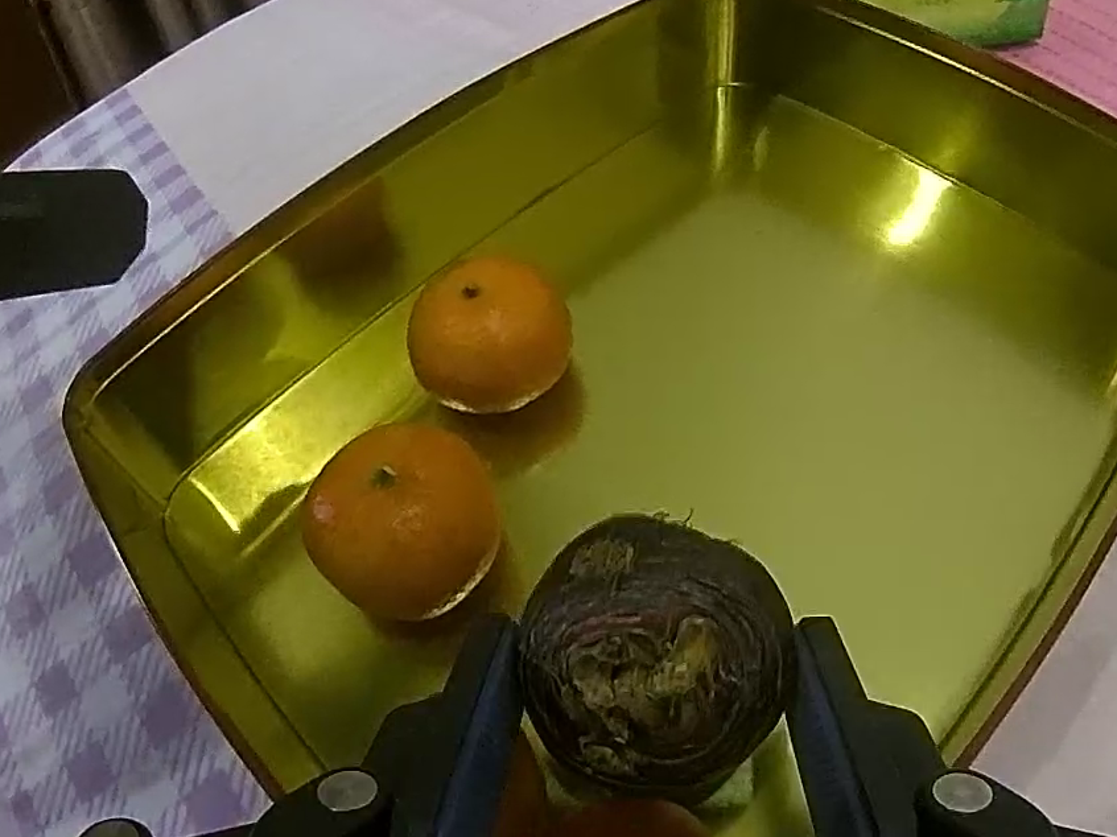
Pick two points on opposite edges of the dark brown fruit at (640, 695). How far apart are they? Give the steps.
True size ~ 3.8 cm
Endpoints: (605, 784), (705, 534)
Size in pixels = sqrt((705 - 605)**2 + (784 - 534)**2) = 269 px
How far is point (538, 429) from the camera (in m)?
0.190
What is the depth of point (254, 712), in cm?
13.1
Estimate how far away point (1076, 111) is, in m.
0.185
